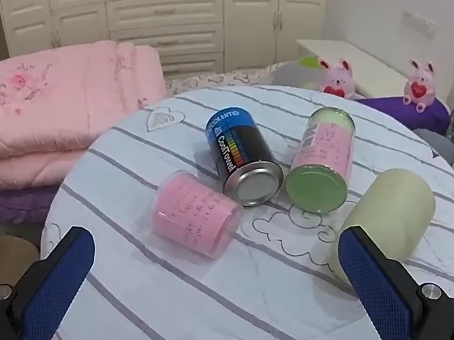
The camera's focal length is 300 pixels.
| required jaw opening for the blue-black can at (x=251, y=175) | 5.8 cm. |
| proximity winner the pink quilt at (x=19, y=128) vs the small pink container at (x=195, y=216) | The small pink container. |
